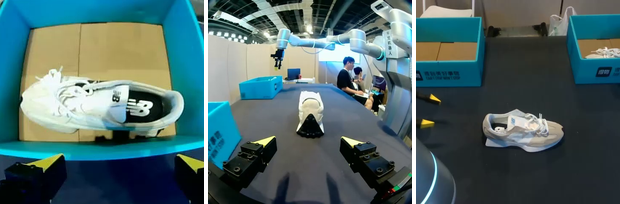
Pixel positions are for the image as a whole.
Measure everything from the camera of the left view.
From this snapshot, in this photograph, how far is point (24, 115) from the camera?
0.317 meters

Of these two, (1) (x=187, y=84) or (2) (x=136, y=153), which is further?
(1) (x=187, y=84)

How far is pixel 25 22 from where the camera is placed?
0.318m

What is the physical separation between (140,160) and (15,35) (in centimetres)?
39.5

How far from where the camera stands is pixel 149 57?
0.334 metres

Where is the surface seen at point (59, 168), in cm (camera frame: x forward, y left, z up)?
(9.8, 3.1, -4.6)

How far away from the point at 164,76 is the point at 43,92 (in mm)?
259

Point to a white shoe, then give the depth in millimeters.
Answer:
(104, 104), 214 millimeters

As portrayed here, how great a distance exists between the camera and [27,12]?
11.15 inches

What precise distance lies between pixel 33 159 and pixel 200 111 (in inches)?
13.79

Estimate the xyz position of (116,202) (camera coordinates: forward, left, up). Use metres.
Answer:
(0.287, -0.026, -0.223)

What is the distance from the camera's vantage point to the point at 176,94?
7.86 inches

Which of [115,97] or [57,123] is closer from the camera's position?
[115,97]

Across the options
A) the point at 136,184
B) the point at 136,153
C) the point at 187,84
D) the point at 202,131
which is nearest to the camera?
the point at 136,153

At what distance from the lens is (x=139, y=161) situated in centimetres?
30.2

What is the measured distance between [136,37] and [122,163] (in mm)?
291

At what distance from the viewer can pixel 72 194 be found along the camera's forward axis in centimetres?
29.2

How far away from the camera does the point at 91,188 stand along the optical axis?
294mm
